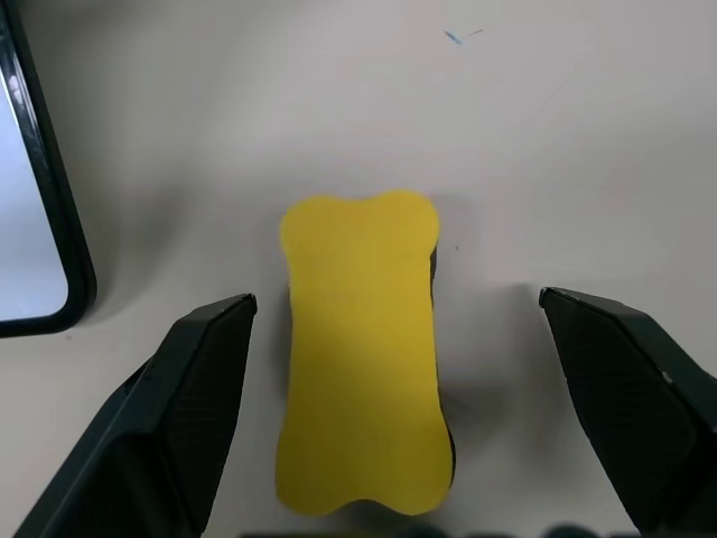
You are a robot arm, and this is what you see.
### distance from camera to the surface at x=44, y=163, in centimetres? Tell me briefly.
9.0 cm or so.

### At what distance from the camera does the surface at x=448, y=202 appear, in centimetres? Answer in a sentence.
The surface at x=448, y=202 sits about 11.1 cm away.

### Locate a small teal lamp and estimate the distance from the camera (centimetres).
I'd need a view that shows the small teal lamp, and this one doesn't.

### The yellow eraser is how far from the camera, in centimetres? Answer in a sentence.
It's about 8.9 cm away.

